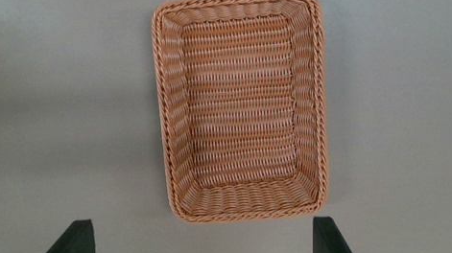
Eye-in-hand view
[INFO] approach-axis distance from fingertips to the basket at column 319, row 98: 0.371 metres
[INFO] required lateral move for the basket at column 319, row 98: Right
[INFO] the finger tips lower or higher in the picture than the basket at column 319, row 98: Lower
